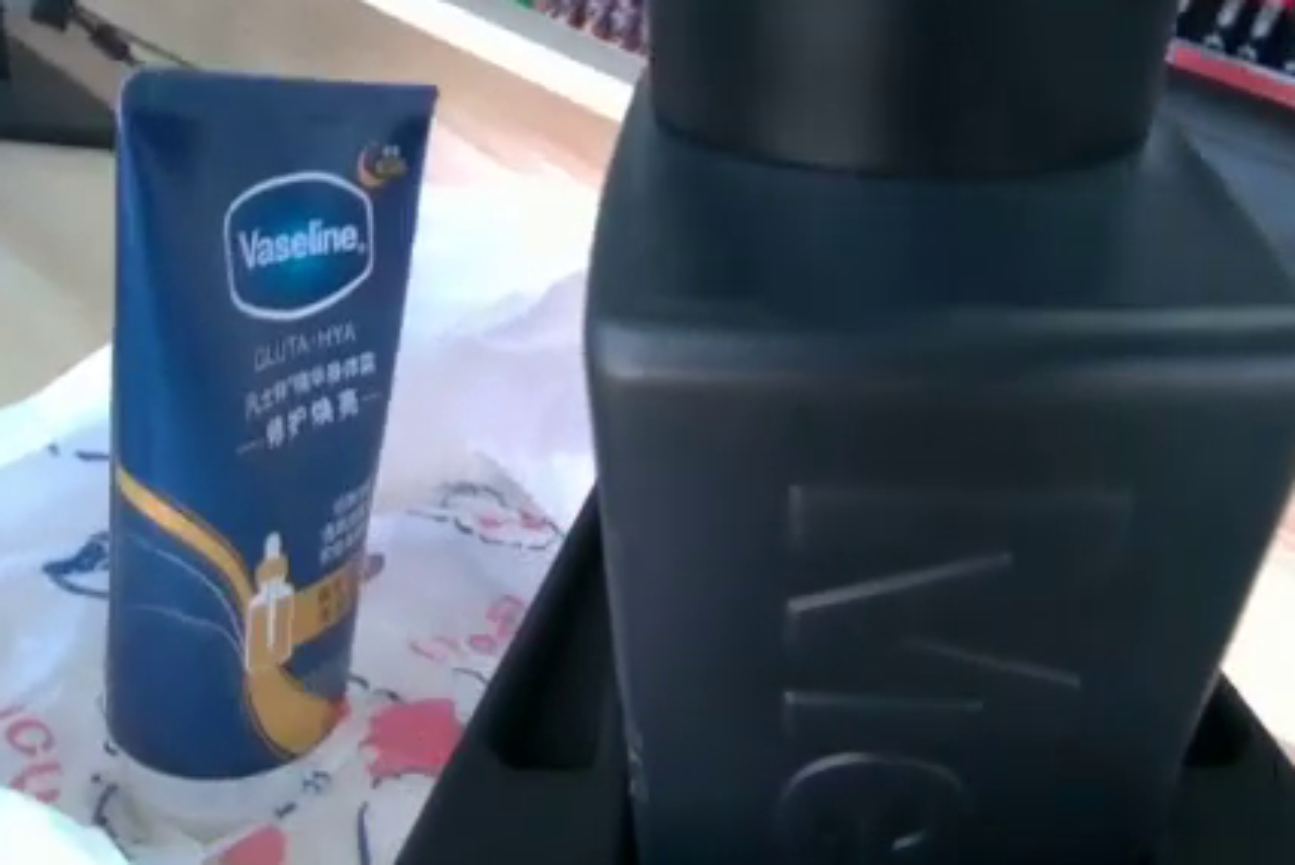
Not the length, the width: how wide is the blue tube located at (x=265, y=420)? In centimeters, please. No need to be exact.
Best guess: 6 cm.
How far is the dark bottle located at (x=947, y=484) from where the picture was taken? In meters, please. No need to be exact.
I'd estimate 0.05 m.
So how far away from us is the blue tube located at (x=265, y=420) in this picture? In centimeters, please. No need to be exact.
Roughly 22 cm.
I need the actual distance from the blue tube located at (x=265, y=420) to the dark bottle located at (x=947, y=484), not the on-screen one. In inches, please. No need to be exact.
Around 8 in.
